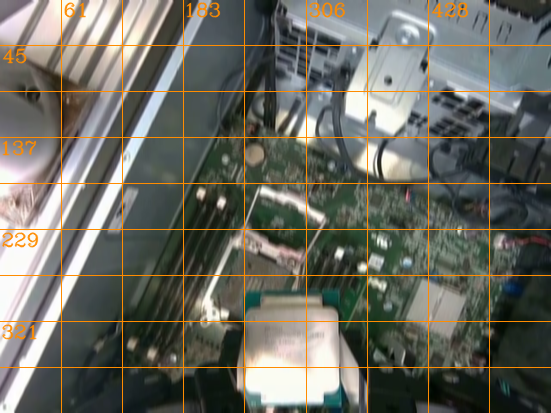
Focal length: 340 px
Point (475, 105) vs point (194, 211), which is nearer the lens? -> Point (475, 105).
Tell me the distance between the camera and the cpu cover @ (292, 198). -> 317 mm.
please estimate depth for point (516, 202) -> 301 mm.
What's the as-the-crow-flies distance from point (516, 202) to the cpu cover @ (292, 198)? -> 200 mm.
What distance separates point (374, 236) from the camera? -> 320 mm.
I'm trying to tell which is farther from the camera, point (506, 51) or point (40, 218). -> Point (40, 218).
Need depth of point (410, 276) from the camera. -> 317 mm.
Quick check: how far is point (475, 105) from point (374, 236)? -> 135 mm.
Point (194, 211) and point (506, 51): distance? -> 280 mm.
